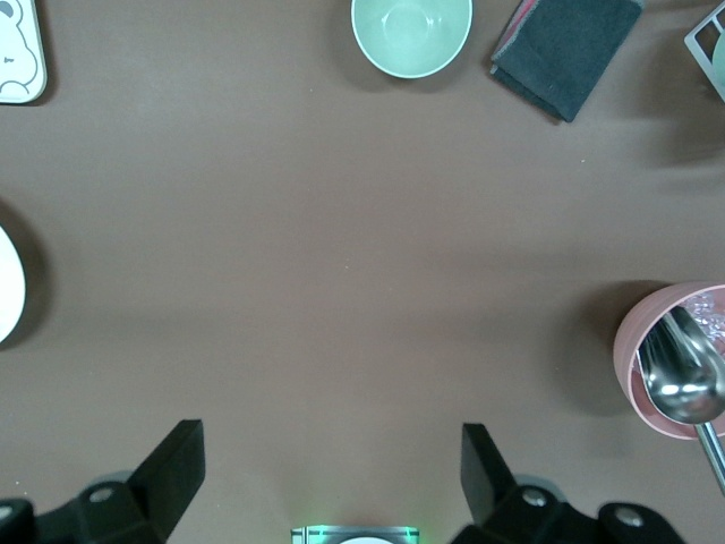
Give me the range from the camera to the point at (x=595, y=23).
Answer: 18.3 in or so.
How far from the point at (x=133, y=241) is the point at (x=595, y=23)?
Answer: roughly 23.0 in
What's the spatial distance between the point at (x=693, y=85) and the point at (x=223, y=155)?
Answer: Estimated: 21.7 in.
Give me the direct distance from the point at (x=680, y=45) to the point at (x=554, y=183).
Answer: About 7.8 in.
What depth does the camera see the point at (x=554, y=183) at?
Answer: The depth is 20.8 in.
Camera-to-point at (x=223, y=155) range?
Answer: Its depth is about 20.2 in.
